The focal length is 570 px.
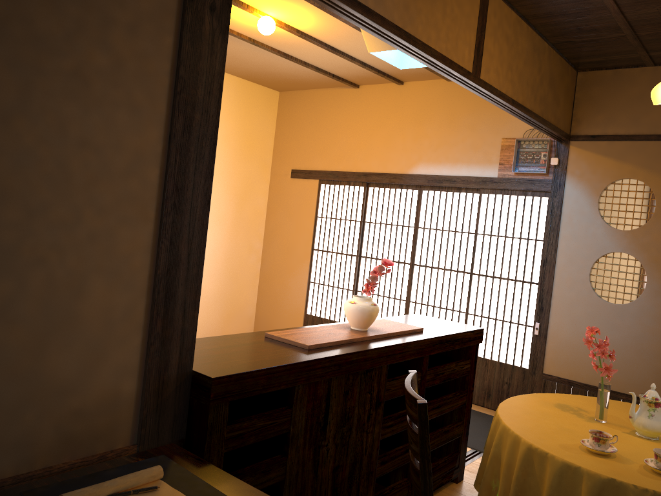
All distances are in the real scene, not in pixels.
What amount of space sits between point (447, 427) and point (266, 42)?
357 cm

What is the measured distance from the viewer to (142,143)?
1745 millimetres

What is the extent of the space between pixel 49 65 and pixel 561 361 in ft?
14.9

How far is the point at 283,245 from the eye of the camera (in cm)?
692

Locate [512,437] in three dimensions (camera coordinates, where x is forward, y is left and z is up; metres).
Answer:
(2.53, -0.81, -0.91)

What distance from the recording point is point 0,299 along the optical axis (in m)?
1.47

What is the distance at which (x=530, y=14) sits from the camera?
3804mm

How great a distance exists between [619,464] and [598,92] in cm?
342

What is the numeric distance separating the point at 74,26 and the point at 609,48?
3976 millimetres

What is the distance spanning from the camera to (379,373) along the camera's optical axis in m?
2.73

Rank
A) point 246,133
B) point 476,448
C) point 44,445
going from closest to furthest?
1. point 44,445
2. point 476,448
3. point 246,133

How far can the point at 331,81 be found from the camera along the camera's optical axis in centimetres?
629

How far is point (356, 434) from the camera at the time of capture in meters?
2.63

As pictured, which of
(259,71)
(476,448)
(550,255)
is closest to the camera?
(476,448)

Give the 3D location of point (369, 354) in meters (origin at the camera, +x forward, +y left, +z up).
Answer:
(2.62, -0.18, -0.56)

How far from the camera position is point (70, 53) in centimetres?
155

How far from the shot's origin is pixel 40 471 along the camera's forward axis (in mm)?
1585

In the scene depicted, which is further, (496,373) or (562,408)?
(496,373)

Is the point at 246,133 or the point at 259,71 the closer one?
the point at 259,71

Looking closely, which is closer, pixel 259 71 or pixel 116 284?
pixel 116 284

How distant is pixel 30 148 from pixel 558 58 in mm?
4122

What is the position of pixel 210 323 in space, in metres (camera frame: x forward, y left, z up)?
(6.60, 1.38, -1.07)

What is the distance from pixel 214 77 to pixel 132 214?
1.76ft
